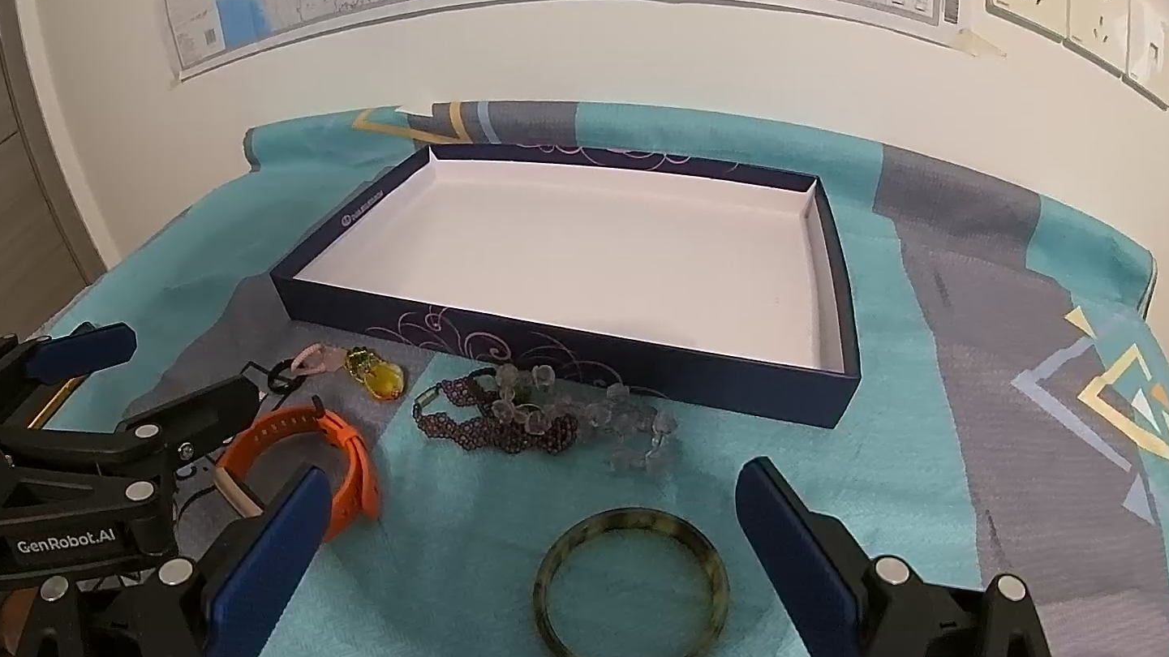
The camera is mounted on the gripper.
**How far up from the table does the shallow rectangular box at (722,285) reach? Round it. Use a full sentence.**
In this pose, the height of the shallow rectangular box at (722,285) is 1 in.

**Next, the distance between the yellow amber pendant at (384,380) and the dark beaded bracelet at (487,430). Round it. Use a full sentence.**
The Euclidean distance from the yellow amber pendant at (384,380) to the dark beaded bracelet at (487,430) measures 2 in.

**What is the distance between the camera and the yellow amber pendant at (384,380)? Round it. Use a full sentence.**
The z-distance from the camera to the yellow amber pendant at (384,380) is 9 in.

